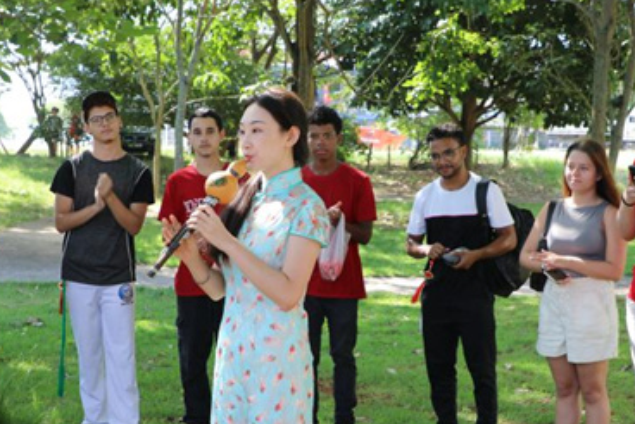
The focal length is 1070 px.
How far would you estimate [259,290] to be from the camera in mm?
3614

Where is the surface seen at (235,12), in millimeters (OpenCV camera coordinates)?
(-1601, -3921, 21433)

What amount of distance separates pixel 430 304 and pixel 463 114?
870 inches

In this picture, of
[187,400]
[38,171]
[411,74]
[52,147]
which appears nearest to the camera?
[187,400]

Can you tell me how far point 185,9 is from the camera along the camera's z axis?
20.4m

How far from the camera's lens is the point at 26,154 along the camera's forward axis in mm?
37090

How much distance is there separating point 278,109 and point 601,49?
1400 cm

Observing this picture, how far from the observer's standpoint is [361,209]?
6.33 m

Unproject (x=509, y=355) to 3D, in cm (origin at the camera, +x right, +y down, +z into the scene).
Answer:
(172, 129, 947)

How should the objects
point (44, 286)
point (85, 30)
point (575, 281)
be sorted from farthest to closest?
point (44, 286)
point (85, 30)
point (575, 281)

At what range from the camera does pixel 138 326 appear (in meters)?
10.7

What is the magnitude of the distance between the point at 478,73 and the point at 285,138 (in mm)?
18741

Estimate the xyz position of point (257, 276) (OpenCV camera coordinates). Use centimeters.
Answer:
(-20, 21, 355)

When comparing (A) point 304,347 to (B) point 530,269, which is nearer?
(A) point 304,347

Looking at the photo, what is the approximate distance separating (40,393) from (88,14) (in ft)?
10.1

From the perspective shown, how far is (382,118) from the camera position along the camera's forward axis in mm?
29991

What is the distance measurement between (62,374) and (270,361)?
4.06 metres

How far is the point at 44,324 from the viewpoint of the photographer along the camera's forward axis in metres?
10.6

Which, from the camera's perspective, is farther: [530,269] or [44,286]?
[44,286]

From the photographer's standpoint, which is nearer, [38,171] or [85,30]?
[85,30]

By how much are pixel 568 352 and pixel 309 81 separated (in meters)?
13.1

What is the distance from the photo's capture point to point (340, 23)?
2501 cm

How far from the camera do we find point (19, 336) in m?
9.93
